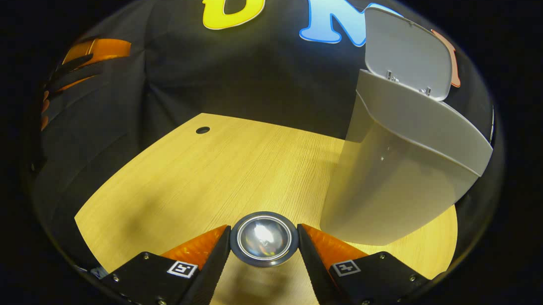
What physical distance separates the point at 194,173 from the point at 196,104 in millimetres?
408

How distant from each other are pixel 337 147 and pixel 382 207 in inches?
12.90

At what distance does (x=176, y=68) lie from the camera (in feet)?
1.584

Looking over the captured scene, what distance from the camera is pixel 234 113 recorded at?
599mm

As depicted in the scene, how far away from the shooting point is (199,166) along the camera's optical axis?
1.255 ft

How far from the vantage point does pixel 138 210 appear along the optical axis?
9.82 inches

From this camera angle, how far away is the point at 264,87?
47.9 cm

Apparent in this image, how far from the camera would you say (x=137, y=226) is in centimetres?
21.7

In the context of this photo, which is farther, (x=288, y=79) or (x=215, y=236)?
(x=288, y=79)

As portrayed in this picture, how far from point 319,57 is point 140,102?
2.612 feet

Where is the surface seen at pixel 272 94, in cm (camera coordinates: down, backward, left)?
(-21.8, -48.9, -0.4)

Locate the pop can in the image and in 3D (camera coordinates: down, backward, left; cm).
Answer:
(264, 239), at (7.9, -11.0, 0.5)

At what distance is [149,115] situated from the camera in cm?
60.1

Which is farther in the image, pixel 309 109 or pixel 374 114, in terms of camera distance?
pixel 309 109

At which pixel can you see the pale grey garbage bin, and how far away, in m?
(391, 181), 0.126 m

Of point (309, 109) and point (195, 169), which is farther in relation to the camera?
point (309, 109)

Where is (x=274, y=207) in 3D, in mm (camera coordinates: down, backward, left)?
(122, -292, -7)

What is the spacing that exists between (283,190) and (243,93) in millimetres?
401

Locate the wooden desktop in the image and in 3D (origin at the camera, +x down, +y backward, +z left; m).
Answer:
(203, 176), at (0.064, -0.356, 0.166)

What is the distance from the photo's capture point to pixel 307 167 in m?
0.388
